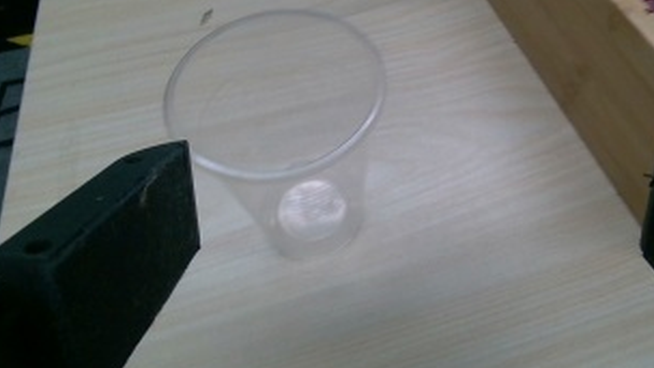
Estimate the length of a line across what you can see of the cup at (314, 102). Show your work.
Actual span: about 6.7 cm
Opposite edges: (226, 184), (374, 47)
Apparent span = sqrt((374 - 226)^2 + (184 - 47)^2) = 202 px
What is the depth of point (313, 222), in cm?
17.9
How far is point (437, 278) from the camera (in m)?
0.206
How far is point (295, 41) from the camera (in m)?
0.174
